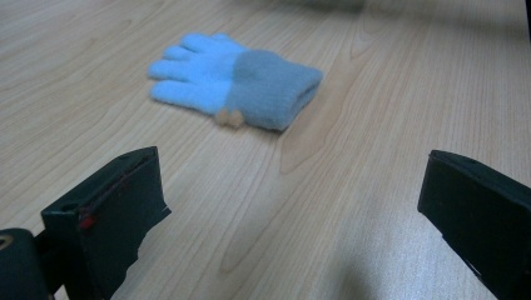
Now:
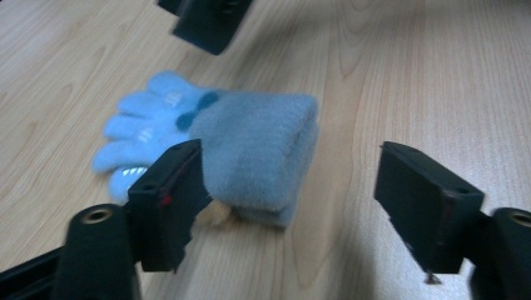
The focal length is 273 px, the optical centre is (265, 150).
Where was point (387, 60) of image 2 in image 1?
[388, 54]
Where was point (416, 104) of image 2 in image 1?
[401, 85]
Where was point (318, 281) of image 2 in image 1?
[295, 172]
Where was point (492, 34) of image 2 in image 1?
[473, 55]
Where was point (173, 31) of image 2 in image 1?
moved
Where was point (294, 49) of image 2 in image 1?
[318, 33]
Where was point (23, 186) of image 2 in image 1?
[77, 76]
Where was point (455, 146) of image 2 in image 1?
[421, 115]
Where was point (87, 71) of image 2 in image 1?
[145, 14]
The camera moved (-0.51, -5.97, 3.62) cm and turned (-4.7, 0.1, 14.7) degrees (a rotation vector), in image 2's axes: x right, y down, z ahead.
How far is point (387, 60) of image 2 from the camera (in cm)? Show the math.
In image 1: (388, 54)
Lens distortion: small
Without the rotation = (388, 54) rotated by (4.7, -0.1, -14.7) degrees = (360, -1)
Shift in y = -1 - 60 = -61 px
Pixels from centre = -1 - 150 = -151 px
Depth = (focal length * move down - pixels from centre * move ahead) / shift = (273 * (-5.97) - (-151) * 3.62) / (-61) = (-1629.81 - (-546.62)) / (-61) = -1083.19 / (-61) = 17.8 cm
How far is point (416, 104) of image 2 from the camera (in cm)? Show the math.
In image 1: (401, 85)
Lens distortion: small
Without the rotation = (401, 85) rotated by (4.7, -0.1, -14.7) degrees = (380, 27)
Shift in y = 27 - 104 = -77 px
Pixels from centre = 27 - 150 = -123 px
Depth = (focal length * move down - pixels from centre * move ahead) / shift = (273 * (-5.97) - (-123) * 3.62) / (-77) = (-1629.81 - (-445.26)) / (-77) = -1184.55 / (-77) = 15.4 cm
